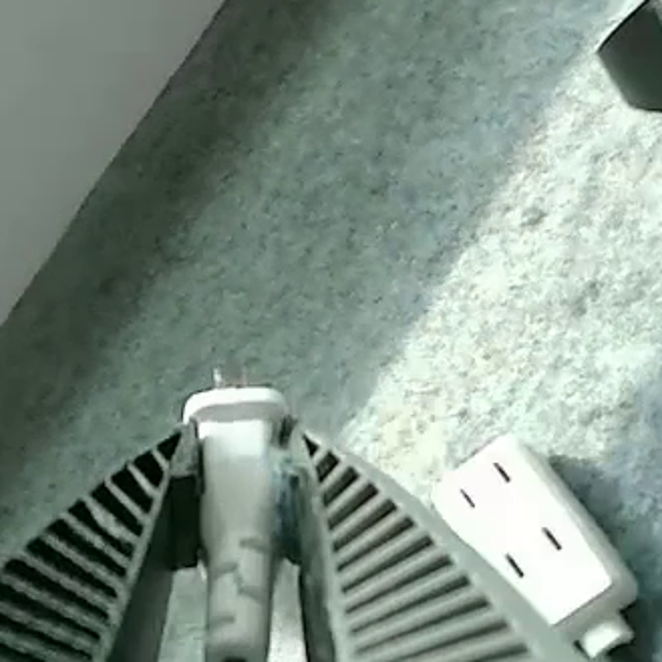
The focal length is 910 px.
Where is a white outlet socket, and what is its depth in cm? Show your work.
Position in the image: (536, 532)
Opposite edges: (466, 462), (619, 615)
Size in pixels = sqrt((619 - 466)**2 + (615 - 462)**2) = 216 px
Physical size ~ 5.4 cm
Distance = focal length * physical size / size in pixels = 910 * 5.4 / 216 = 22.8 cm
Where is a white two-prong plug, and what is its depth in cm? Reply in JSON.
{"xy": [234, 479], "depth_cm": 12.8}
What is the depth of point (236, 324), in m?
0.374
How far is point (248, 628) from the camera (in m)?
0.114
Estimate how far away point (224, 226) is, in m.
0.410
